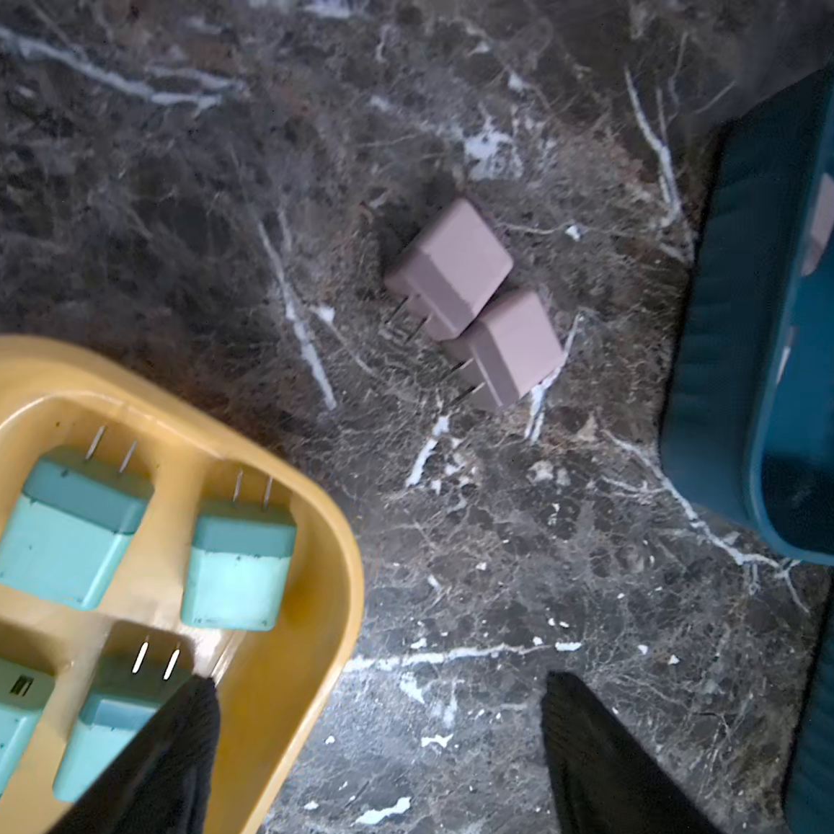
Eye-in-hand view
Against the pink-beige plug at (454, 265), is the teal bin at (829, 367) positioned right or left in this shot?

Right

does moving the pink-beige plug to the teal bin at (829, 367) mean bringing it closer to the camera or farther from the camera?

Farther

Is the pink-beige plug broader than 2 cm? Write 1 for yes and 0 for no.

1

